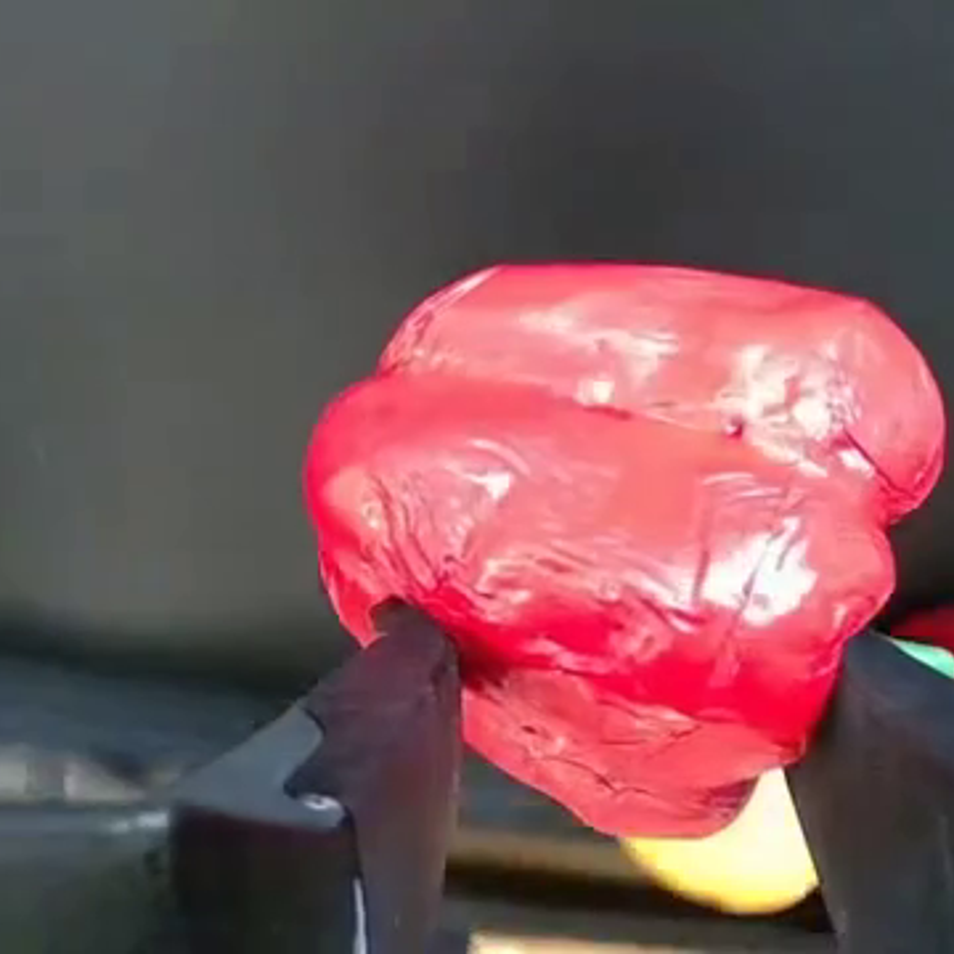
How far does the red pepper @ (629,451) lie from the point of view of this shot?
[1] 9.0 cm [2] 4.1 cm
[1]
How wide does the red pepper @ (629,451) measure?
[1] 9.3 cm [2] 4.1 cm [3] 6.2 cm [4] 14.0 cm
[3]
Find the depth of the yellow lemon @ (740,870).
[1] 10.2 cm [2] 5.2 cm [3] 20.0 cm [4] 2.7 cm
[3]
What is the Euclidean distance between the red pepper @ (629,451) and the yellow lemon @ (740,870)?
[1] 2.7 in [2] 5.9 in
[2]
